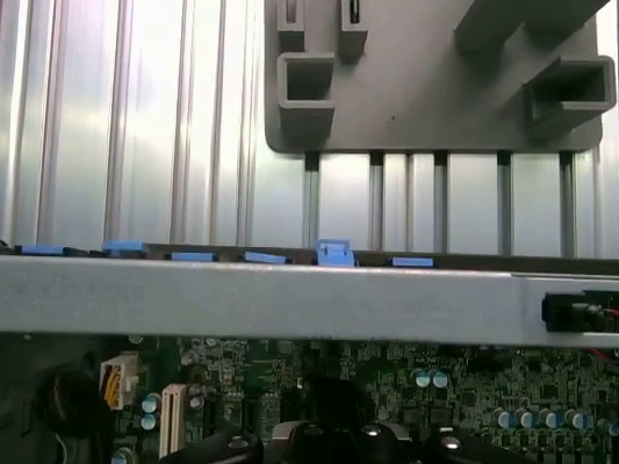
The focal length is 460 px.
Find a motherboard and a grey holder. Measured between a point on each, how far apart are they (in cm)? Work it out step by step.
Motherboard: at (555, 406), depth ≈ 25.2 cm
Grey holder: at (573, 91), depth ≈ 26.3 cm
Difference across the image ≈ 18.0 cm
Depth difference = 26.3 − 25.2 = 1.1 cm
Total distance = √(difference across the image² + depth difference²) = √(18.0² + 1.1²) = 18.0 cm
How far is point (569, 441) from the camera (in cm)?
25.0
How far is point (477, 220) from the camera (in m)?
0.282
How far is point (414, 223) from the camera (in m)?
0.281
